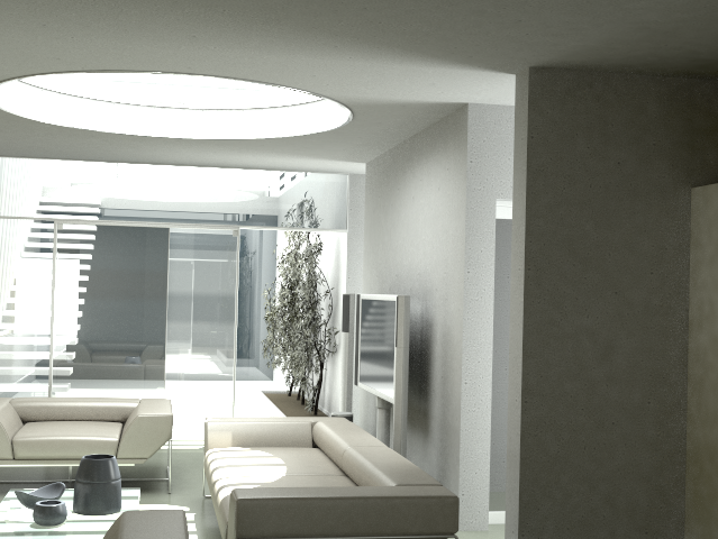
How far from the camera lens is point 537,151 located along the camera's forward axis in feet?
17.4

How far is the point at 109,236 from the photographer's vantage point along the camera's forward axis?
9694mm

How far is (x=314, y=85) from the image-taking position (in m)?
5.92

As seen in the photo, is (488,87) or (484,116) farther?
(484,116)

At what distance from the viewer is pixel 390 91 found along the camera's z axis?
6.03 metres

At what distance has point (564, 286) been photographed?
5.31 m

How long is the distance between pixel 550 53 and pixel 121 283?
5.86m

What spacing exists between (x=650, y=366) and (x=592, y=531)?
3.07 ft

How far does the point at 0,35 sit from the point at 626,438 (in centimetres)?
384

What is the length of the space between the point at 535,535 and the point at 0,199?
646 centimetres

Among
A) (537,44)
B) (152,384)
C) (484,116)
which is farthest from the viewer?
(152,384)

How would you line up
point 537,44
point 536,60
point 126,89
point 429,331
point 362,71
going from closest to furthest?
point 537,44 < point 536,60 < point 362,71 < point 429,331 < point 126,89

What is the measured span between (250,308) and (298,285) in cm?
444

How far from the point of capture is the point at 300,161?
30.7 feet

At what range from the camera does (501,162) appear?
20.9 feet

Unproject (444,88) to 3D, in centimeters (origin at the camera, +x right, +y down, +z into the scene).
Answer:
(50, -107, 589)

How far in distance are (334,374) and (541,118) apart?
5859mm

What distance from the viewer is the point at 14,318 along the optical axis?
954cm

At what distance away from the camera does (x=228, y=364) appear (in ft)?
32.5

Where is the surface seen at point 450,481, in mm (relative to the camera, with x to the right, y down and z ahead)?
(588, 1370, 6451)

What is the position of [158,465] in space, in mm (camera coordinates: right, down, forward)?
(-1661, 1627, 8249)

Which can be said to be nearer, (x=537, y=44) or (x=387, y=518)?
(x=387, y=518)

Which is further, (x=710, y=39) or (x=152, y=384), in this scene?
(x=152, y=384)
